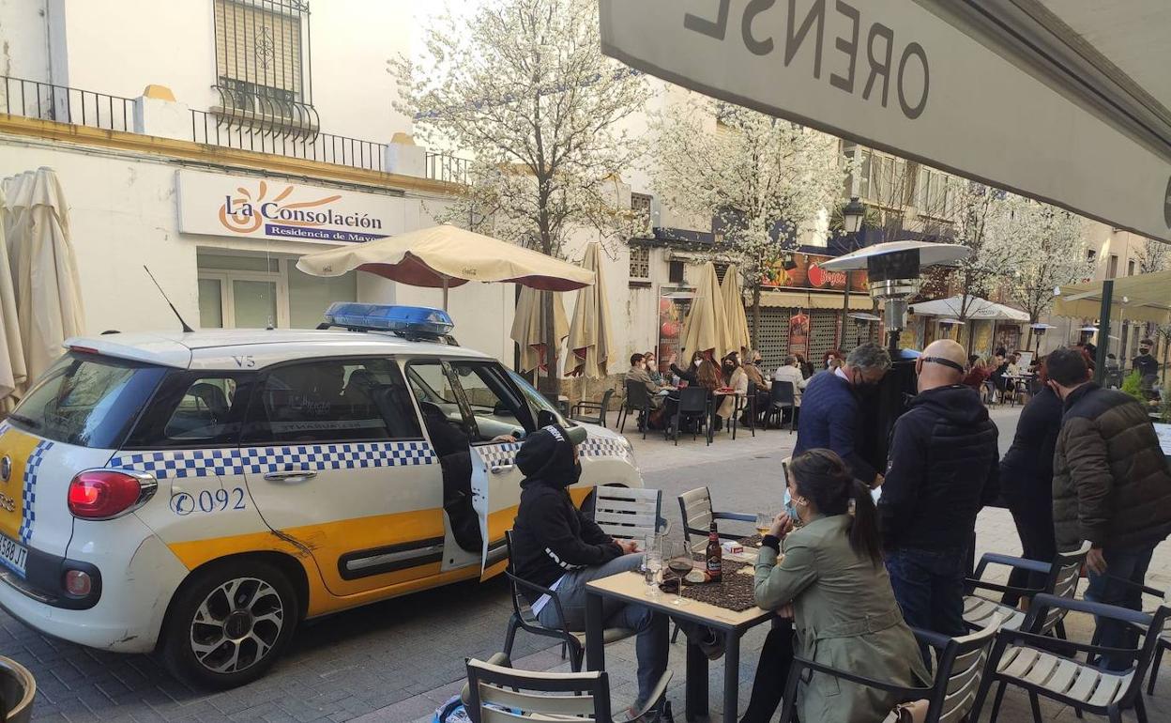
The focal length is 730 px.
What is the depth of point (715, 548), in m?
3.533
